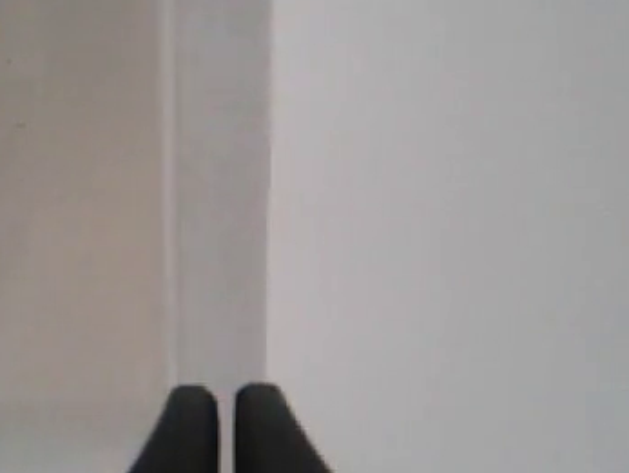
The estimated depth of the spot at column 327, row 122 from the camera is 6.7 inches.
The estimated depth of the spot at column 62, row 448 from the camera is 7.4 inches.
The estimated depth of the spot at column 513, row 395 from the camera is 7.8 inches.
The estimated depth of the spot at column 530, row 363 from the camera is 7.7 inches.
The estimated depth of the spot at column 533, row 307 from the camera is 7.5 inches.
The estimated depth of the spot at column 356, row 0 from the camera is 6.4 inches.
